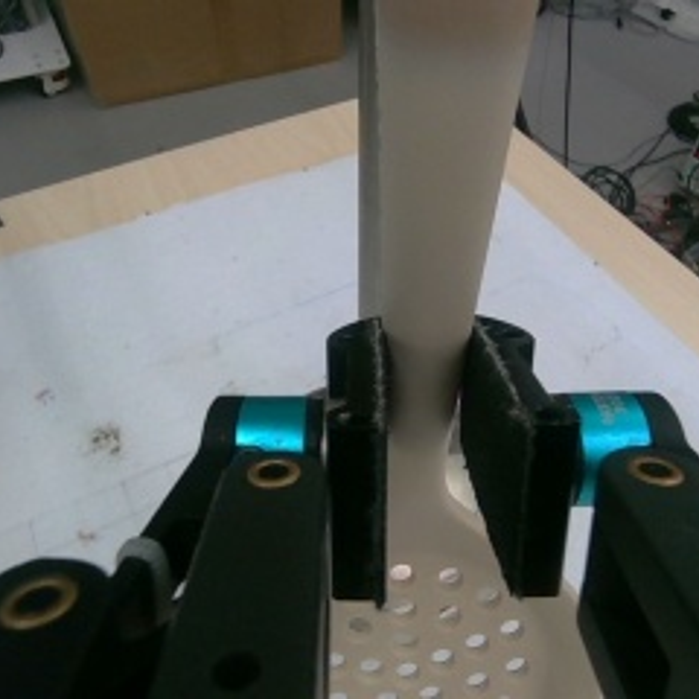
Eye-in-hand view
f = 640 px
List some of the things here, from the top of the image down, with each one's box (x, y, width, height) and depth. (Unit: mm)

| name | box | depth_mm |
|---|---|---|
| cardboard box | [58, 0, 286, 105] | 1668 |
| black cable | [580, 166, 58, 50] | 1579 |

